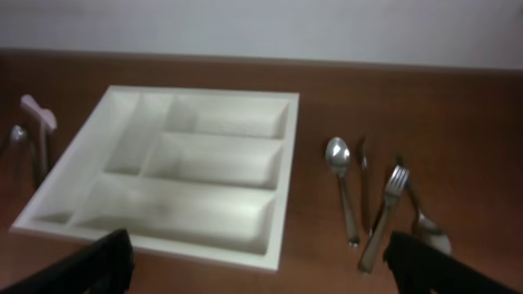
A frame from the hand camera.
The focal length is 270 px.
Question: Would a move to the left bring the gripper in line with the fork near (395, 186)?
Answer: No.

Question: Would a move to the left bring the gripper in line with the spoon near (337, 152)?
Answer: No.

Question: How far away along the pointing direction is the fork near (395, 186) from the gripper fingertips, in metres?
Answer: Something like 0.32 metres.

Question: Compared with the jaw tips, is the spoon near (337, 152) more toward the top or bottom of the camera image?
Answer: The spoon near (337, 152) is nearer the top of the camera image than the jaw tips.

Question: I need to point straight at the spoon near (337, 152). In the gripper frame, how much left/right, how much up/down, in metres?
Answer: Move the gripper 0.14 metres to the right and 0.14 metres down.

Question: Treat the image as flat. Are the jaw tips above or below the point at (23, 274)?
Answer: In the image, the jaw tips are above the point at (23, 274).

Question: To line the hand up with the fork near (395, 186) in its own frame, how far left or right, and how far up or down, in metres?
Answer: To line the gripper up with the fork near (395, 186) in its own frame, it should move 0.23 metres to the right and 0.18 metres down.

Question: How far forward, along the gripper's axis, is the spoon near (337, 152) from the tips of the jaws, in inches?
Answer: Looks like 15 inches.

